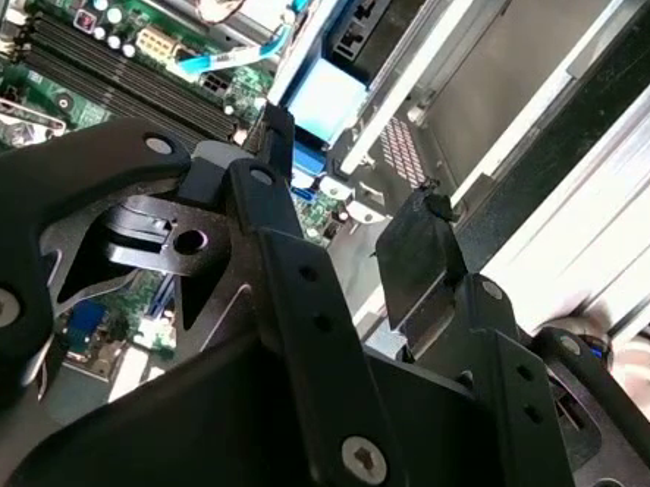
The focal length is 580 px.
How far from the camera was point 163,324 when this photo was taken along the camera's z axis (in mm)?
450

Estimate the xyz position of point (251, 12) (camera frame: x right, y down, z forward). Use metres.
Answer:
(-0.043, -0.137, 0.337)

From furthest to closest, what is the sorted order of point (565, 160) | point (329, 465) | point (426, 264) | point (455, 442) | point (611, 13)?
point (565, 160) → point (611, 13) → point (426, 264) → point (455, 442) → point (329, 465)

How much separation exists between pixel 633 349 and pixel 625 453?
0.405 meters

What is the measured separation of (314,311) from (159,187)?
3.6cm

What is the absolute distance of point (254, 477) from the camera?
0.214 feet

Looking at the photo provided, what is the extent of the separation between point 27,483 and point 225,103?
1.042 feet

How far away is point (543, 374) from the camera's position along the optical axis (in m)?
0.097

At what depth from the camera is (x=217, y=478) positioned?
0.207ft

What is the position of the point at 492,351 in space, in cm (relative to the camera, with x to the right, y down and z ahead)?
(2.8, 1.8, 9.7)

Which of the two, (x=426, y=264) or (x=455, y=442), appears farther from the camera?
(x=426, y=264)

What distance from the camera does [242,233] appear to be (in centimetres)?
9.7

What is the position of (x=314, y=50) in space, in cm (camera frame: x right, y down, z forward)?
(-0.4, -7.0, 20.6)

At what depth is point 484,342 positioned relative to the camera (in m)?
0.100

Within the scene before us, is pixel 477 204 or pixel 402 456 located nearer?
pixel 402 456

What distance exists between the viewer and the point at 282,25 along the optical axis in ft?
0.907

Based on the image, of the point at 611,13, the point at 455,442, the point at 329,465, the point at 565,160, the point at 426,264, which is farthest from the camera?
the point at 565,160

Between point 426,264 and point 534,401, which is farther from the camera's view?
point 426,264

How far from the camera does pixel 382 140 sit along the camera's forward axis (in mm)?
300

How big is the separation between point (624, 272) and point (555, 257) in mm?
56

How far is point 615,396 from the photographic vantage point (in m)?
0.111

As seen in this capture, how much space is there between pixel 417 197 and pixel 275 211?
0.194 feet

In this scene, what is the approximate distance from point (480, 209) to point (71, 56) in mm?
257
